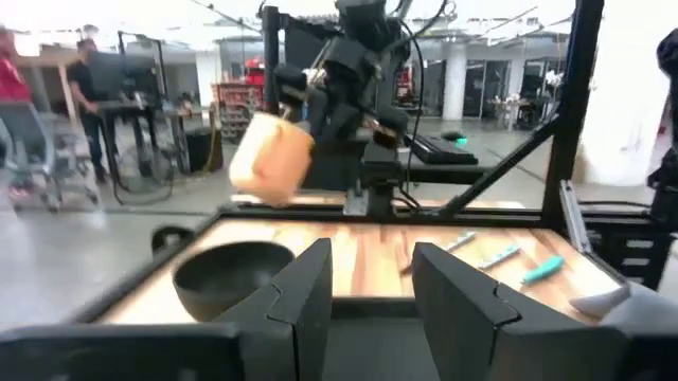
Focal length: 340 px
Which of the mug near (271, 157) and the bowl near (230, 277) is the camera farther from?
The bowl
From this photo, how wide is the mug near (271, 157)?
86 mm
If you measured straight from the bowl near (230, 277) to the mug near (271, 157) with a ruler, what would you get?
239 mm
